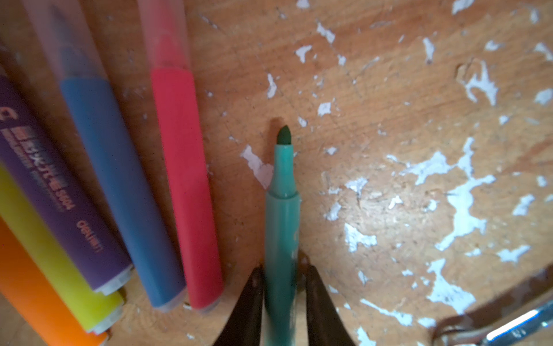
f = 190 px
Which side of the frame should the translucent pen cap at 56,17 be slid toward to align with the gripper?
Answer:
right
To move the green pen at 283,199 onto the spot where the translucent pen cap at 56,17 is, which way and how far in camera left/right, up/down and forward/back? Report lengths in inches. Count right and up and forward as positive.
Answer:
-3.4, 2.6, -0.1
